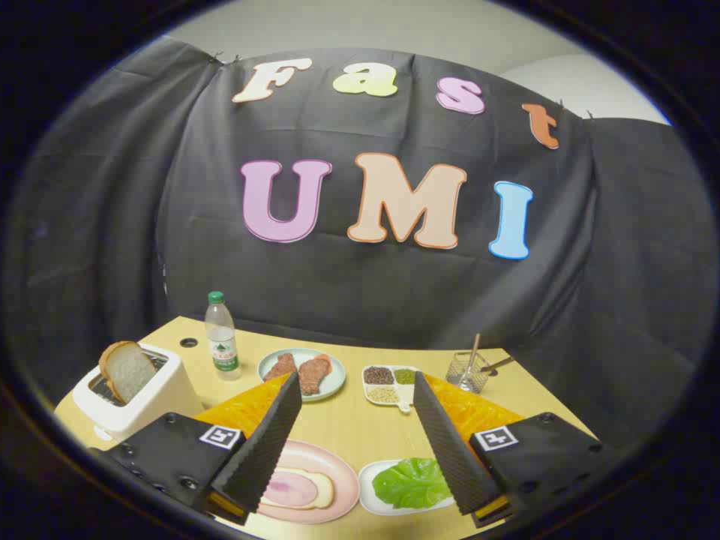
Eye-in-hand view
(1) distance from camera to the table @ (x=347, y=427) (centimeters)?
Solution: 37.3 cm
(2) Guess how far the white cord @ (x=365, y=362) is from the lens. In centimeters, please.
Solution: not in the image
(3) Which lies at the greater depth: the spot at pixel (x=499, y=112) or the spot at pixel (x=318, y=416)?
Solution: the spot at pixel (x=499, y=112)
